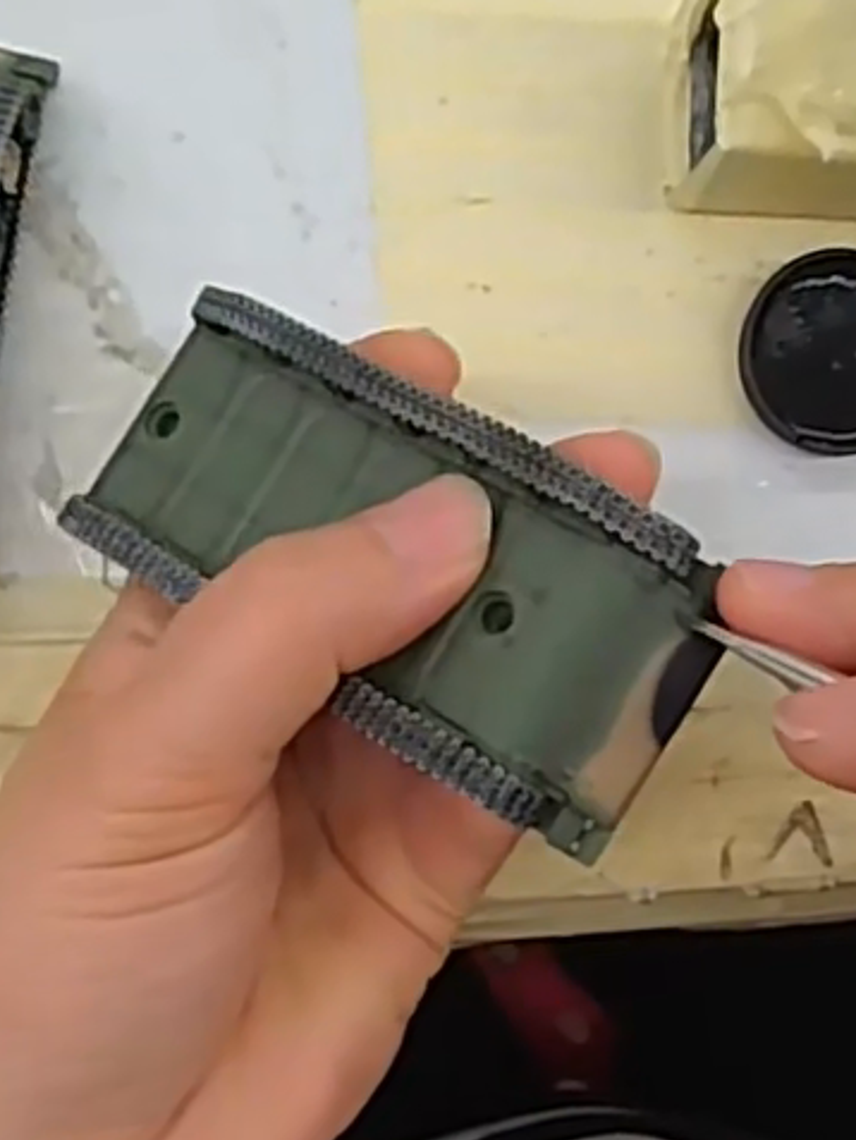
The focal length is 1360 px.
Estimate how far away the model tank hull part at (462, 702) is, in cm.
18.9
